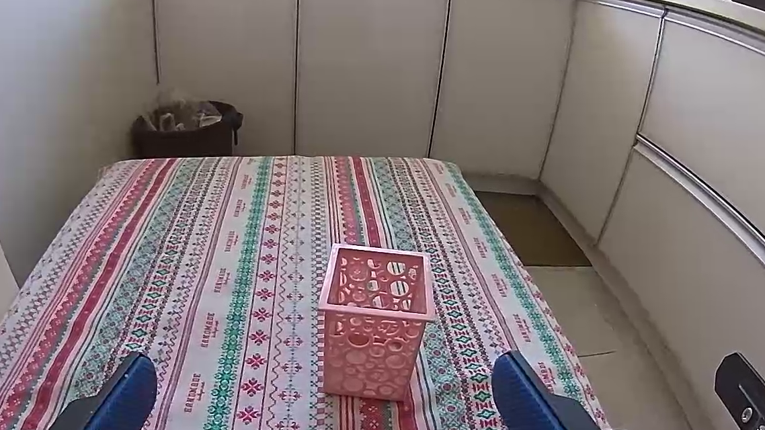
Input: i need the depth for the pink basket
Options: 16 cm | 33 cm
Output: 33 cm
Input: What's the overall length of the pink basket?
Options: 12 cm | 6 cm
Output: 12 cm
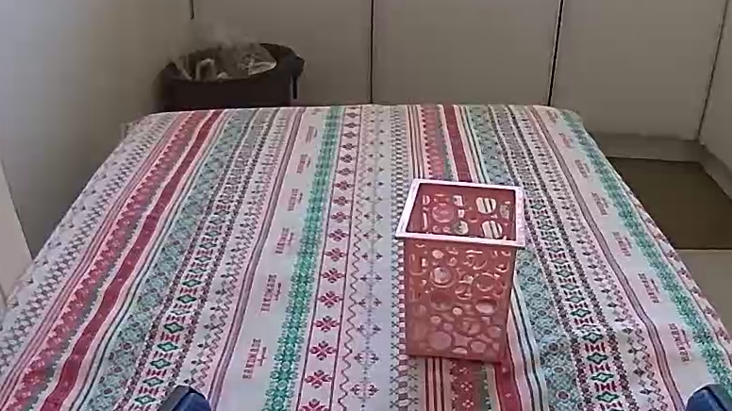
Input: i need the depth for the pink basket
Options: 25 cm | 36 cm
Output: 36 cm
